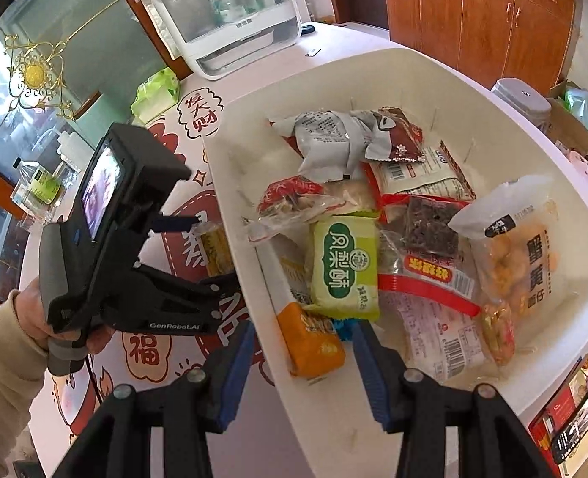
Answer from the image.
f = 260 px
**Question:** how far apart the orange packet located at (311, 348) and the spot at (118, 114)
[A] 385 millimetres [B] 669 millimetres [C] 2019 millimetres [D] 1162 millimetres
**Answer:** [B] 669 millimetres

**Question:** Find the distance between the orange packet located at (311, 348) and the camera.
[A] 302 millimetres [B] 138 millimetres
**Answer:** [B] 138 millimetres

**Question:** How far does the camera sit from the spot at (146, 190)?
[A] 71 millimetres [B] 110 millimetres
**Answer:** [B] 110 millimetres

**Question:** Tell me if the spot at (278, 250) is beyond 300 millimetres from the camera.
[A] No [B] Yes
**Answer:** [A] No

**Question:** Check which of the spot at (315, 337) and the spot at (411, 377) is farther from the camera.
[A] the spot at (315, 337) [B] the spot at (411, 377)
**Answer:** [A] the spot at (315, 337)

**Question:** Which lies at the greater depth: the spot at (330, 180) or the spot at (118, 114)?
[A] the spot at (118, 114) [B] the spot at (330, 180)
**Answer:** [A] the spot at (118, 114)

